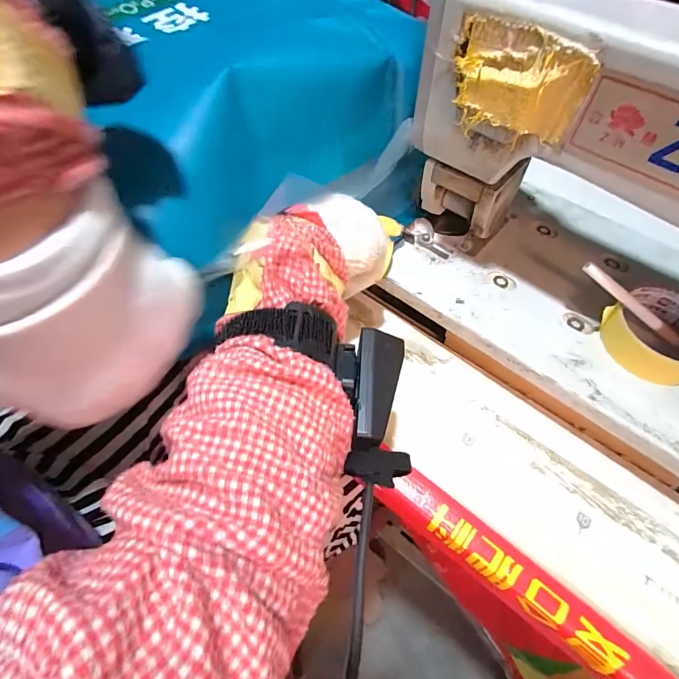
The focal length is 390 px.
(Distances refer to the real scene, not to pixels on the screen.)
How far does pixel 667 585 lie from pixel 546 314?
21.5 centimetres

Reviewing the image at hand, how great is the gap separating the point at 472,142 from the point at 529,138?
0.04 metres

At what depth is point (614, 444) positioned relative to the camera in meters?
0.33

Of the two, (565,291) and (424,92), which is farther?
(565,291)

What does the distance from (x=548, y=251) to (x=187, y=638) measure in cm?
40.8

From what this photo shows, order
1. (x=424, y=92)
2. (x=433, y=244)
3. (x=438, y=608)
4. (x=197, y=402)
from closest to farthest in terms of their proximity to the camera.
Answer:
(x=197, y=402), (x=424, y=92), (x=433, y=244), (x=438, y=608)

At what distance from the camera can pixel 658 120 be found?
0.20 meters

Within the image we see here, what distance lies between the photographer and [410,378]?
0.36 meters

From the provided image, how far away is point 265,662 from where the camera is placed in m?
0.13

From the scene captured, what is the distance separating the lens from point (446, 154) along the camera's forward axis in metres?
0.32

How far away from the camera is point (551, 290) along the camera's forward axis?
355 mm

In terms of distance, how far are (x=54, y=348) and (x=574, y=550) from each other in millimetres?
340

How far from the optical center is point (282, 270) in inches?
8.56

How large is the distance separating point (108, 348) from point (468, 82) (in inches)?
10.40

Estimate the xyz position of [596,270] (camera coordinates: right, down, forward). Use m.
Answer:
(0.205, -0.055, 0.294)

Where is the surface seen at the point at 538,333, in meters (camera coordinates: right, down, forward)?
(0.173, -0.005, 0.325)

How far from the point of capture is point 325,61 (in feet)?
0.86

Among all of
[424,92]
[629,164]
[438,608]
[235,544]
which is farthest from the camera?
[438,608]

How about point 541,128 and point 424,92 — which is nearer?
point 541,128

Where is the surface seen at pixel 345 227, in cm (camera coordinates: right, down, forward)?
(0.5, -8.3, 28.5)

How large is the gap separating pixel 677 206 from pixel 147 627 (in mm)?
323

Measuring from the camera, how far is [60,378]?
0.15 m

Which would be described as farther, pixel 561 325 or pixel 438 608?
pixel 438 608
